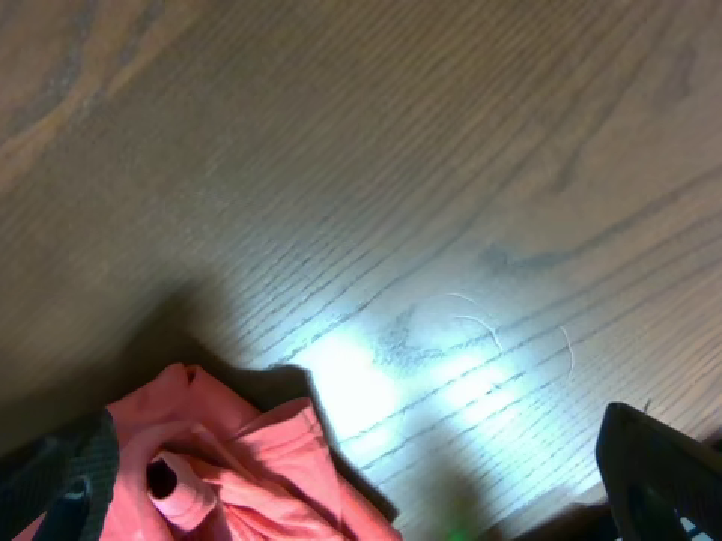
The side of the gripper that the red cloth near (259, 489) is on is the left.
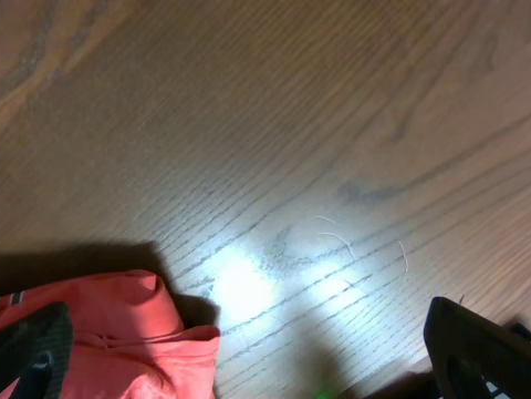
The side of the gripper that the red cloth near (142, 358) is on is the left.
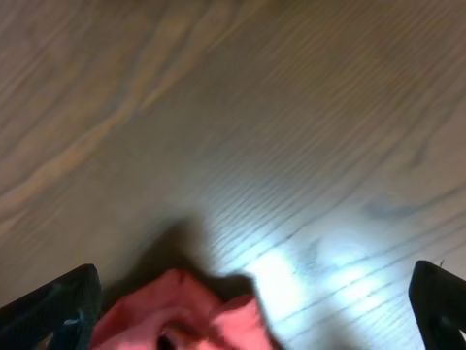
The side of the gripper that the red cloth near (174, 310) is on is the left.
